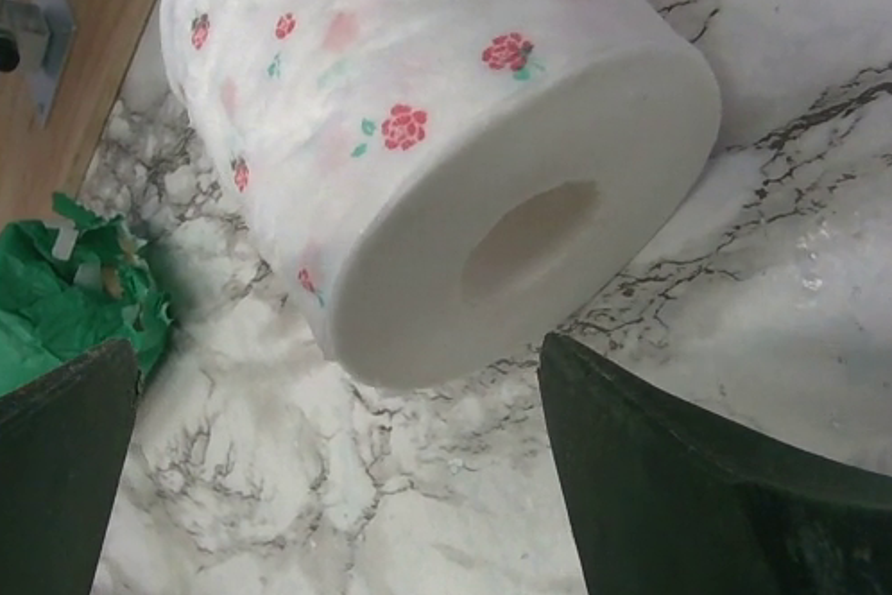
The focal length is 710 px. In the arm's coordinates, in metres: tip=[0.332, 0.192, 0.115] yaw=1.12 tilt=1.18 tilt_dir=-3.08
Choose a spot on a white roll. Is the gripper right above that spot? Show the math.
White roll: pixel (454, 124)
Going straight down, the gripper lands at: (354, 353)
Error right in the picture: about 0.035 m
Error up in the picture: about 0.042 m
Picture right, in the arm's axes = (cos(yaw), sin(yaw)) = (cos(1.12), sin(1.12)) = (0.436, 0.900)
Picture up, in the arm's axes = (-sin(yaw), cos(yaw)) = (-0.900, 0.436)
Move = error right * picture right + error up * picture up = 0.035 * (0.436, 0.900) + 0.042 * (-0.900, 0.436) = (-0.023, 0.050) m
New position = tip + move = (0.332, 0.192) + (-0.023, 0.050) = (0.309, 0.242) m
Distance to move = sqrt((-0.023)^2 + 0.050^2) = 0.055 m
Lined up (within 0.02 m)? 0.055 >= 0.02, so no
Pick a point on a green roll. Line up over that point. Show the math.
Green roll: pixel (67, 285)
Going straight down, the gripper lands at: (354, 353)
Error right in the picture: about -0.286 m
Error up in the picture: about 0.022 m
Picture right, in the arm's axes = (cos(yaw), sin(yaw)) = (cos(1.12), sin(1.12)) = (0.436, 0.900)
Picture up, in the arm's axes = (-sin(yaw), cos(yaw)) = (-0.900, 0.436)
Move = error right * picture right + error up * picture up = -0.286 * (0.436, 0.900) + 0.022 * (-0.900, 0.436) = (-0.144, -0.248) m
New position = tip + move = (0.332, 0.192) + (-0.144, -0.248) = (0.188, -0.056) m
Distance to move = sqrt((-0.144)^2 + (-0.248)^2) = 0.287 m
Lined up to begin with (within 0.02 m)? 0.287 >= 0.02, so no
